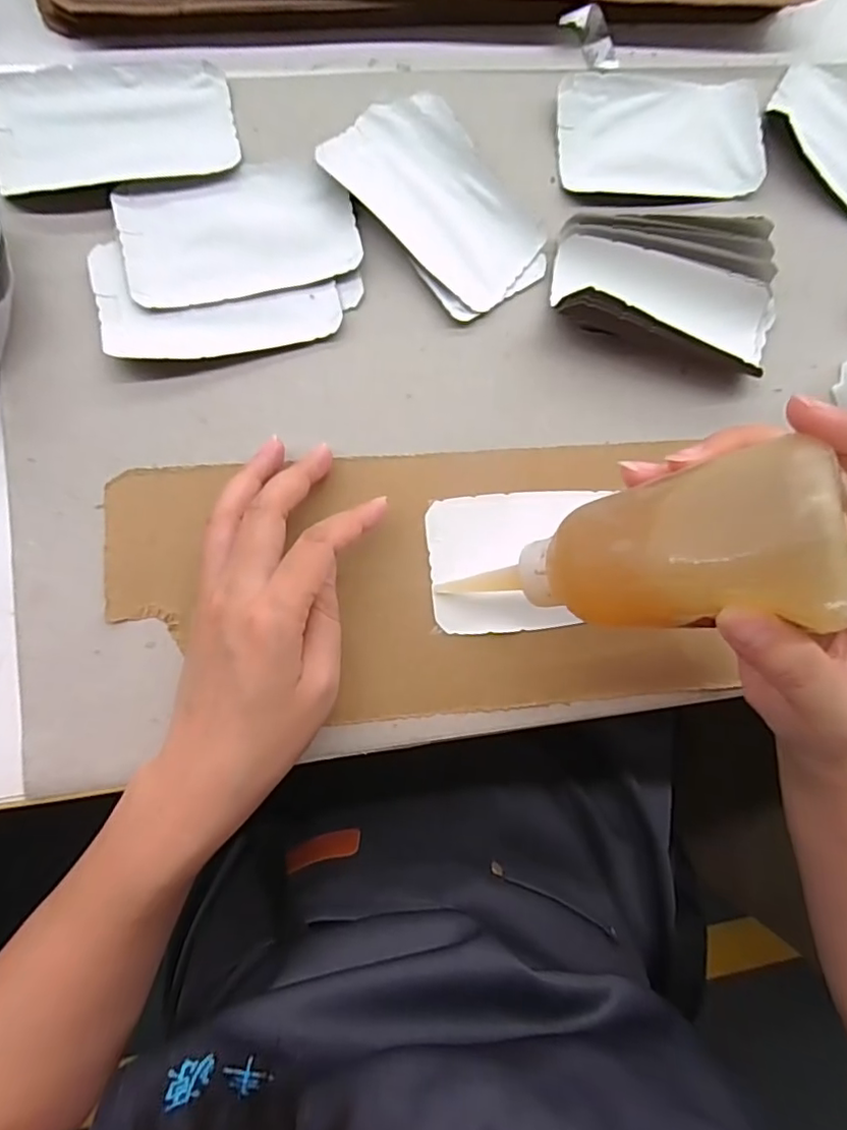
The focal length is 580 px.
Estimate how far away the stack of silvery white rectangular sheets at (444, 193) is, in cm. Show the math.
Opposite edges: (367, 108), (510, 297)
Real span ≈ 12.7 cm
Span in pixels = √((510 - 367)² + (297 - 108)²) = 237 px
Depth = focal length × real span / span in pixels = 580 × 12.7 / 237 = 31.1 cm
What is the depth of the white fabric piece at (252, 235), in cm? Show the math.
Opposite edges: (122, 260), (354, 213)
Real span ≈ 12.2 cm
Span in pixels = √((354 - 122)² + (260 - 213)²) = 237 px
Depth = focal length × real span / span in pixels = 580 × 12.2 / 237 = 29.9 cm
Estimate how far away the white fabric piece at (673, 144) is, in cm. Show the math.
Opposite edges: (555, 132), (763, 140)
Real span ≈ 11.9 cm
Span in pixels = √((763 - 555)² + (140 - 132)²) = 208 px
Depth = focal length × real span / span in pixels = 580 × 11.9 / 208 = 33.2 cm
